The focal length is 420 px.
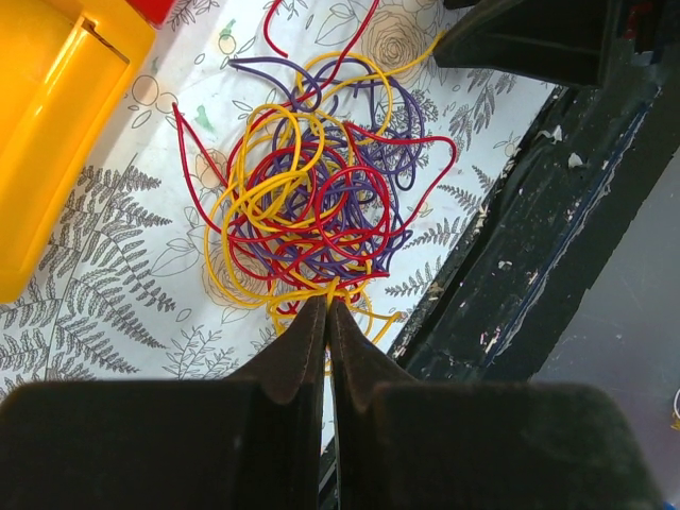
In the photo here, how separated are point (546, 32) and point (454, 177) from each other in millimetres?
96

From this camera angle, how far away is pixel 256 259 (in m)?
0.223

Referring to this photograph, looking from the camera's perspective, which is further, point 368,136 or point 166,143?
point 368,136

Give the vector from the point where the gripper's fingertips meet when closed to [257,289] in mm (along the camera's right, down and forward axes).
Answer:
(-39, -1, 80)

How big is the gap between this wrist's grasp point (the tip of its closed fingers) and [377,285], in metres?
0.113

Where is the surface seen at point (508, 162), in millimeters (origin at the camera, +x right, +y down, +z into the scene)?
(118, -65, 277)

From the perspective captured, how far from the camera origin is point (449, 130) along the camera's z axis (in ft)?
0.817

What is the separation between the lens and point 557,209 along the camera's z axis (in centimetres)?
30.5

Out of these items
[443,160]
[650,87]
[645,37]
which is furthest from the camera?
[650,87]

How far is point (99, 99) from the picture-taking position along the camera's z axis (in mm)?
150

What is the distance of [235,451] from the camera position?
0.100ft

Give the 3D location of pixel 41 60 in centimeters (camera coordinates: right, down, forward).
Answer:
(-11.7, -8.0, 16.6)

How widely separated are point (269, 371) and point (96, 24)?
0.129 m

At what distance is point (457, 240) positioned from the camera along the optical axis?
272 mm

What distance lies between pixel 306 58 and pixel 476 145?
4.68 inches

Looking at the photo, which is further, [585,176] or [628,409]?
[628,409]

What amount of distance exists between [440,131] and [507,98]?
53 mm

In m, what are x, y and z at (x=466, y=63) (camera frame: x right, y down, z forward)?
(0.069, -0.099, 0.210)

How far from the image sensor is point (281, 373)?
8.1 cm

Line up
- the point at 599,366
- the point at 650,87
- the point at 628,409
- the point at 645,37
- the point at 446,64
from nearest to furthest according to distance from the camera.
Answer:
1. the point at 645,37
2. the point at 446,64
3. the point at 650,87
4. the point at 599,366
5. the point at 628,409

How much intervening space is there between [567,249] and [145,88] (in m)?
0.303

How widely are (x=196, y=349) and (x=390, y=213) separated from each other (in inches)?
5.28

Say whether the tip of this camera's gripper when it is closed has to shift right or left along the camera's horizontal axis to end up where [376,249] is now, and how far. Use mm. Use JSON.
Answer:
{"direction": "right", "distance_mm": 27}

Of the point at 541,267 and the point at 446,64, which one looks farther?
the point at 541,267

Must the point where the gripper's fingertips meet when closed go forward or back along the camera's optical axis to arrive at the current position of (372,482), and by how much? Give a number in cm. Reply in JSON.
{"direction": "back", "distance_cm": 10.9}

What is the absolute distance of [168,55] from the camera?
0.185 metres

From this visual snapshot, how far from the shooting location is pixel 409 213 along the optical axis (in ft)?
0.831
